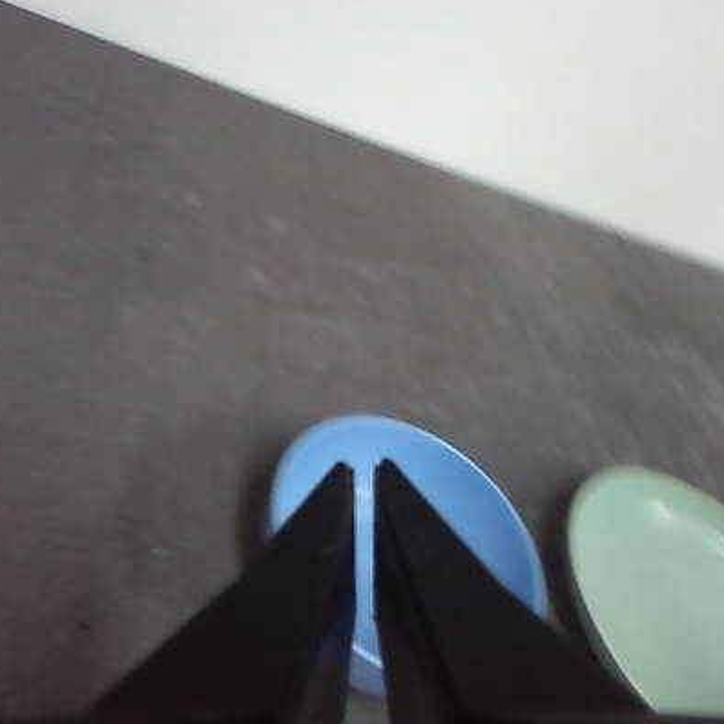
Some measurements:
From where the fingers are now, what move reaches the bowl located at (476, 513)? Give all three directions. Measure in inches. Use signs: + is right and up and forward. [+2.2, -7.2, +9.8]
